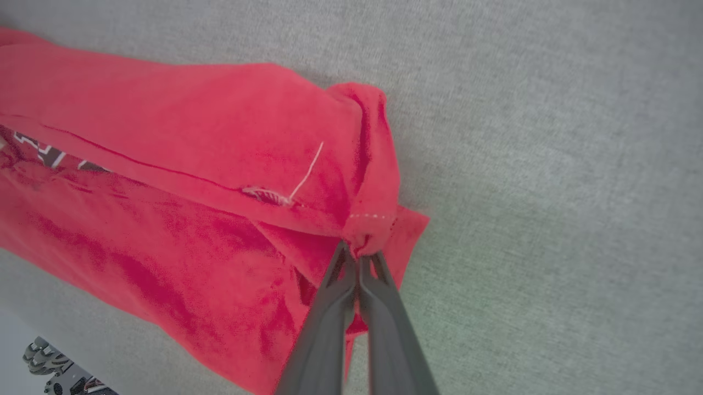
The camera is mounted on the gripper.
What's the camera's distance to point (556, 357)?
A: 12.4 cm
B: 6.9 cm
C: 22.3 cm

A: 12.4 cm

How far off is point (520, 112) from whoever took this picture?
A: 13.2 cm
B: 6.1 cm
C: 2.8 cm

A: 13.2 cm

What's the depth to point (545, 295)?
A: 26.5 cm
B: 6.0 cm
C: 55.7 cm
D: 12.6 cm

D: 12.6 cm

